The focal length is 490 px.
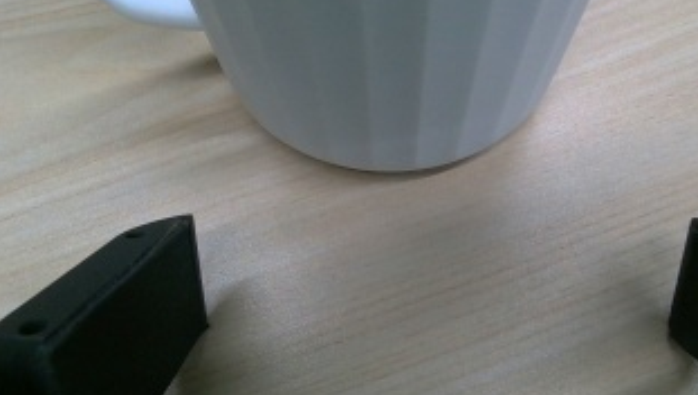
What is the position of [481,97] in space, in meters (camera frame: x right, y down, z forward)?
(0.025, -0.019, 0.090)

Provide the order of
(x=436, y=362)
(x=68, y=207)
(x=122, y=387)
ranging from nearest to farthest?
(x=122, y=387) < (x=436, y=362) < (x=68, y=207)

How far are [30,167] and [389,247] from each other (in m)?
0.089

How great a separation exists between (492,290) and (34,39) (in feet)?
0.460

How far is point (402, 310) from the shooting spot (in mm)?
99

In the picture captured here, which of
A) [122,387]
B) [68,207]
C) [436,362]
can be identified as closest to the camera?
[122,387]

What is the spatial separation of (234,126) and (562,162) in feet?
0.262

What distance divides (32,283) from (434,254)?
0.087 meters

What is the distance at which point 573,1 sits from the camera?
3.20 inches

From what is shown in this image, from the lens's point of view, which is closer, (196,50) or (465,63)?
(465,63)

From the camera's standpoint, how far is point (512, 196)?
4.25 inches

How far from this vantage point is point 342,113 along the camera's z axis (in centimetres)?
9.1

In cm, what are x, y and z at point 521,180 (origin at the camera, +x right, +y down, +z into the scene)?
(4.0, -0.4, 10.9)

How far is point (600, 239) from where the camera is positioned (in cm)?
10.1

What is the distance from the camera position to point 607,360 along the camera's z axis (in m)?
0.090

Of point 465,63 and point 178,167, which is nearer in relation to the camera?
point 465,63

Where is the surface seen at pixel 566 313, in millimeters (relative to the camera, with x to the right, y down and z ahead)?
(44, 24, 95)

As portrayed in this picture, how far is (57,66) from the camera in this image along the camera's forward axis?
0.455 ft

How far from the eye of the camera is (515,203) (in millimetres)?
107

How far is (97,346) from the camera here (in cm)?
6.4

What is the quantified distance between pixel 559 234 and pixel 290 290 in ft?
0.195

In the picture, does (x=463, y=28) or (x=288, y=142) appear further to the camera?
(x=288, y=142)

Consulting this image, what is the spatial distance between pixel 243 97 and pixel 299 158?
19 mm
